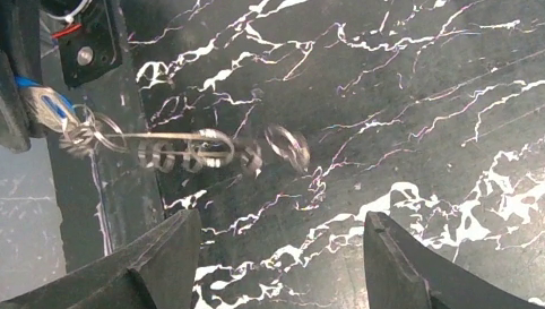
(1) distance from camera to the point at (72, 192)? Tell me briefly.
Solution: Maybe 0.497 metres.
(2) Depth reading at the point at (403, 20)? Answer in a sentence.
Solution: I'd say 0.384 metres.
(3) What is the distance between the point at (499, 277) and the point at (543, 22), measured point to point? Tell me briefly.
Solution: Roughly 0.184 metres in a straight line.
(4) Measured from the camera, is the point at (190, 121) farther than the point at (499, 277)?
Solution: yes
